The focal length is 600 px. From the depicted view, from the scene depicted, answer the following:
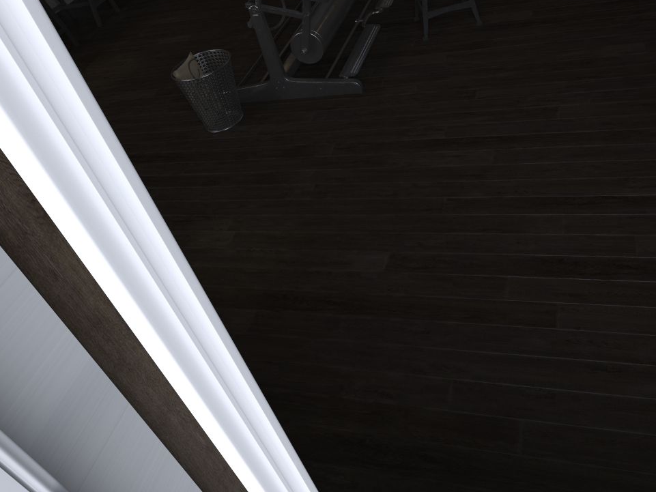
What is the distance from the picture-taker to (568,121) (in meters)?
2.70

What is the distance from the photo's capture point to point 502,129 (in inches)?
110

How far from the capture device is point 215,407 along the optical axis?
0.28 meters

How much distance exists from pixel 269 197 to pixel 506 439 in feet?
5.19

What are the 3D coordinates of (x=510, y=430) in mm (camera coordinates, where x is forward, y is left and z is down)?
(1747, -518, 522)

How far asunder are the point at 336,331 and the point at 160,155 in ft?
5.96

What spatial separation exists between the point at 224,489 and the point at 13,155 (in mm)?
1000

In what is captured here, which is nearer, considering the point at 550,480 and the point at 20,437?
the point at 20,437

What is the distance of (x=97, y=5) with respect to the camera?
18.2 ft

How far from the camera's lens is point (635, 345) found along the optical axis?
1.83 metres

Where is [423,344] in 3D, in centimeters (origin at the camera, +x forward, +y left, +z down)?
(203, -32, 33)

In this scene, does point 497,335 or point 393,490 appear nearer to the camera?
point 393,490

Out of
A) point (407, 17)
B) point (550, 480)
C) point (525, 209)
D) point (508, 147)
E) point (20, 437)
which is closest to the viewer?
point (20, 437)

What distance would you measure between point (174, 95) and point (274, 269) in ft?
6.72

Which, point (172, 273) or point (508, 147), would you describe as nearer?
point (172, 273)

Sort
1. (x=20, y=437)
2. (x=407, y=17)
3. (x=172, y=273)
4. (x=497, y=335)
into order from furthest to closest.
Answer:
(x=407, y=17)
(x=497, y=335)
(x=20, y=437)
(x=172, y=273)

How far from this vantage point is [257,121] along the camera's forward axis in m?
3.45

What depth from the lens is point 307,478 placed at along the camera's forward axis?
0.35m

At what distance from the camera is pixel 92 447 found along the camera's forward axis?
2.38 ft

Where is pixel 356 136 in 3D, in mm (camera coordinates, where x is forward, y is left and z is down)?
(3061, -147, -558)

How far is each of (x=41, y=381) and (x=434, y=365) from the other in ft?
4.85

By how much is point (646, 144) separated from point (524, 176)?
20.0 inches

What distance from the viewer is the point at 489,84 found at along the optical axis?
3101 mm
